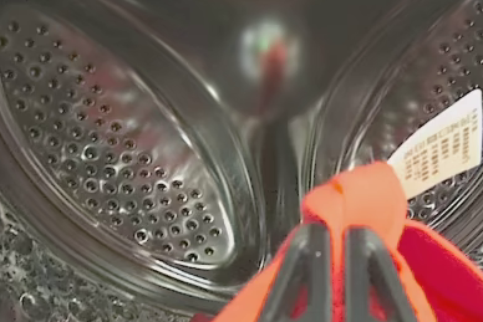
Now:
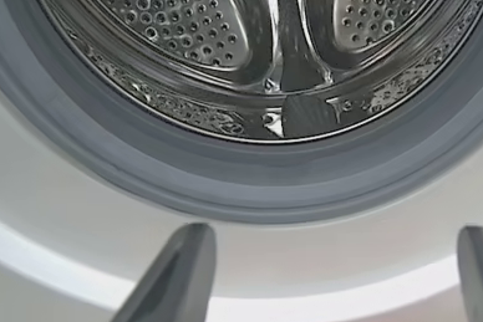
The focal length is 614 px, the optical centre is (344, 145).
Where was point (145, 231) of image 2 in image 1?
out of view
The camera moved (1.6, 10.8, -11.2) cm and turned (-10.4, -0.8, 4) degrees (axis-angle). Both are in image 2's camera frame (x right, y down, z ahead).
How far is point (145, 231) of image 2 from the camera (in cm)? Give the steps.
Match in image 1: out of view, so can't triangulate
Depth ~ 37.6 cm
